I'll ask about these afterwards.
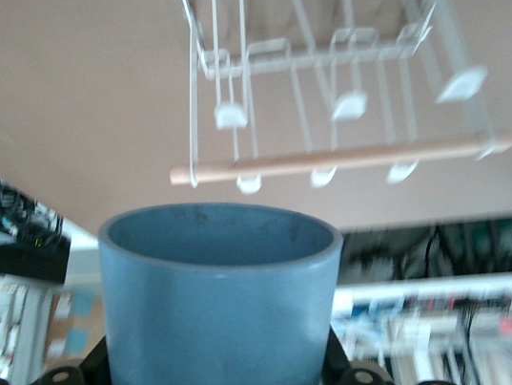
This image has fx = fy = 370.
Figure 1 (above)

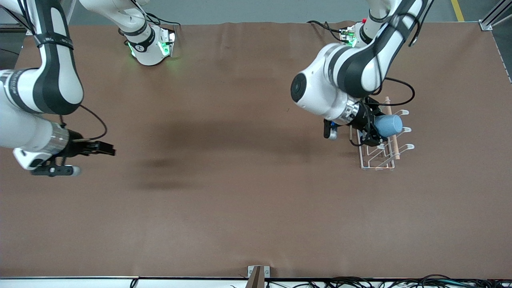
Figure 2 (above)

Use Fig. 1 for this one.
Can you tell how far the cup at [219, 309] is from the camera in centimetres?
8.7cm

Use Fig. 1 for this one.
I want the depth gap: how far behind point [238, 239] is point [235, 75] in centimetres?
27.7cm

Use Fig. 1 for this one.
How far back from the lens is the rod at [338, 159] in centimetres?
27.6cm

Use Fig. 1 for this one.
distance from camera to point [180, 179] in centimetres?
28.5cm

